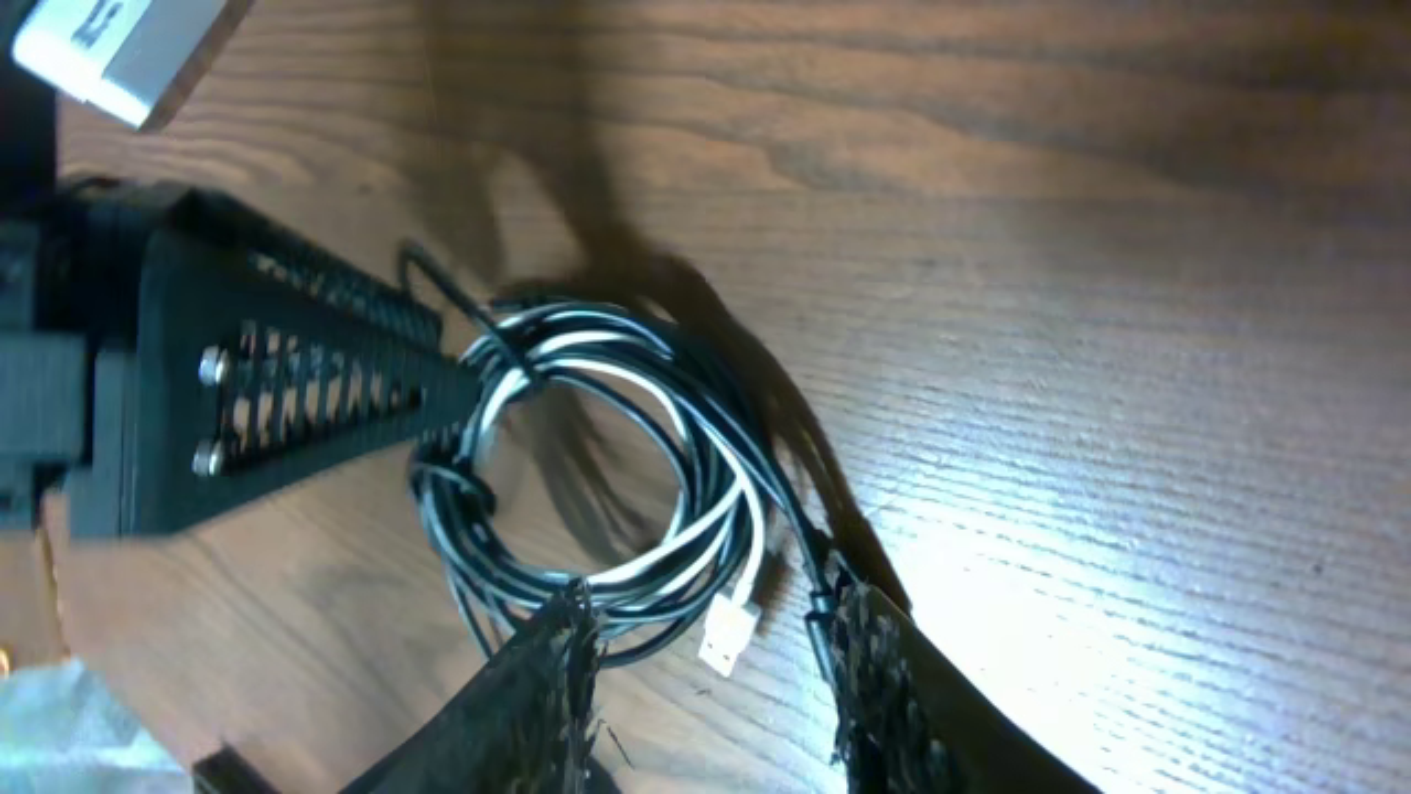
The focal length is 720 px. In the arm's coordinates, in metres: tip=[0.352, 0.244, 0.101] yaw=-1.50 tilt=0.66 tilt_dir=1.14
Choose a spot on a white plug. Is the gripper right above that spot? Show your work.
White plug: at (733, 618)
Spot straight below the gripper: (941, 485)
Offset right in the image ≈ -0.062 m
Offset up in the image ≈ -0.052 m
Image right, in the arm's axes = (cos(yaw), sin(yaw)) = (cos(-1.50), sin(-1.50)) = (0.071, -0.997)
Image up, in the arm's axes = (-sin(yaw), cos(yaw)) = (0.997, 0.071)
Move = offset right · image right + offset up · image up = -0.062 · (0.071, -0.997) + (-0.052) · (0.997, 0.071) = (-0.056, 0.058) m
New position = tip + move = (0.352, 0.244) + (-0.056, 0.058) = (0.296, 0.302) m
Length of the move = √((-0.056)² + 0.058²) = 0.081 m
Lined up (within 0.02 m)? 0.081 ≥ 0.02, so no
